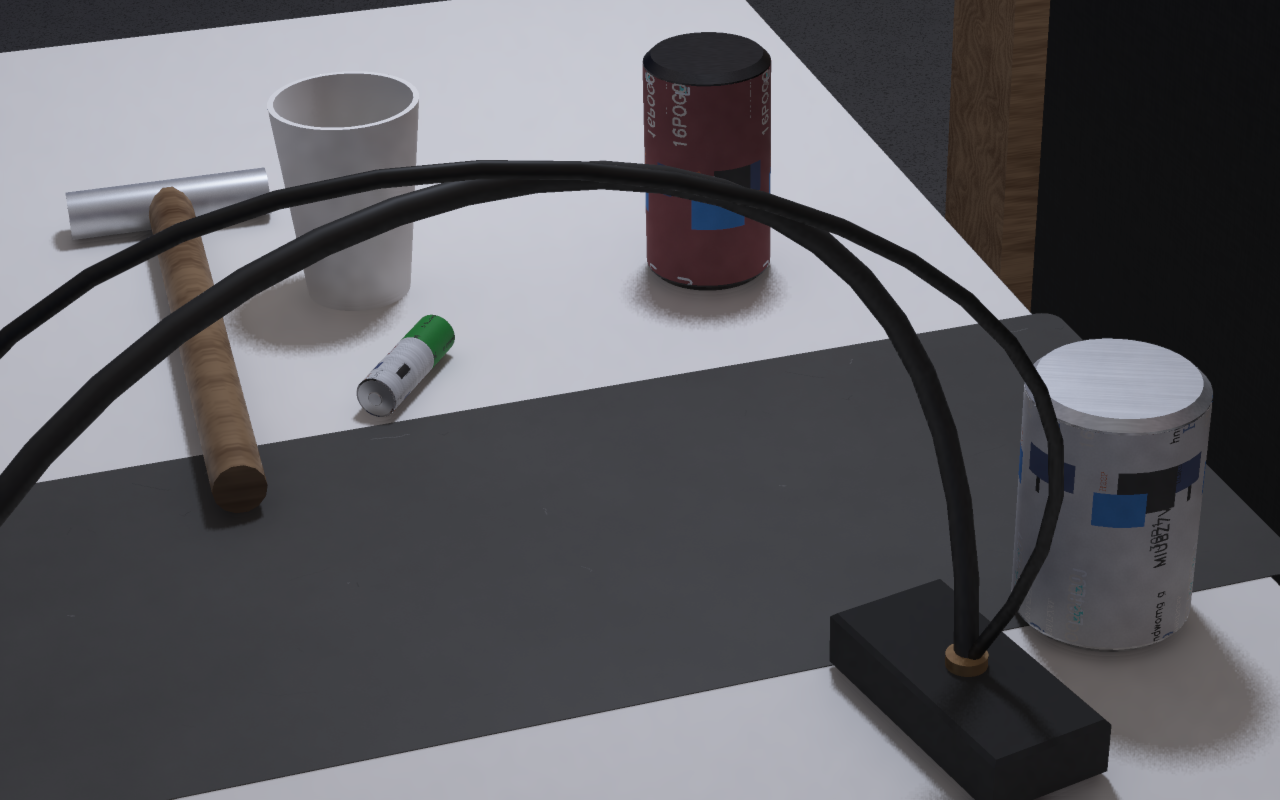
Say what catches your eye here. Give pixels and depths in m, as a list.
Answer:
- battery [405,366]: 1.196 m

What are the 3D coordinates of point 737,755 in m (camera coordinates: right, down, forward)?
(0.038, 0.138, 0.956)

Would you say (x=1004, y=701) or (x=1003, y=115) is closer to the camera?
(x=1004, y=701)

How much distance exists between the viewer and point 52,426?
2.425 ft

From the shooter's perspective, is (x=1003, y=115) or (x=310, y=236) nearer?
(x=310, y=236)

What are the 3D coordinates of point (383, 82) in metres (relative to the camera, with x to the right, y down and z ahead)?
(-0.134, -0.165, 1.287)

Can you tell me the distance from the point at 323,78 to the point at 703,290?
22.7 centimetres

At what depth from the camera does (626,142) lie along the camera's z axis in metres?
1.47

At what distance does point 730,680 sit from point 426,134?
0.58 metres

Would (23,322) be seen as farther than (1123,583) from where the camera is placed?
No

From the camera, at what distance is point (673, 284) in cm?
130.4

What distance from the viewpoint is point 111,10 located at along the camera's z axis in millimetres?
3556

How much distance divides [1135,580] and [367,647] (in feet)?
1.03

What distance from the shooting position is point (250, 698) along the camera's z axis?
99.4 cm

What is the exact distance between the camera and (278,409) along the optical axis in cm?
120.0

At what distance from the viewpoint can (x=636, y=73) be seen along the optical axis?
1565mm

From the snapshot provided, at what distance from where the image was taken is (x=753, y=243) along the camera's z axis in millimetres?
1292

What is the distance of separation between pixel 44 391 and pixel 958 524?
0.50 m
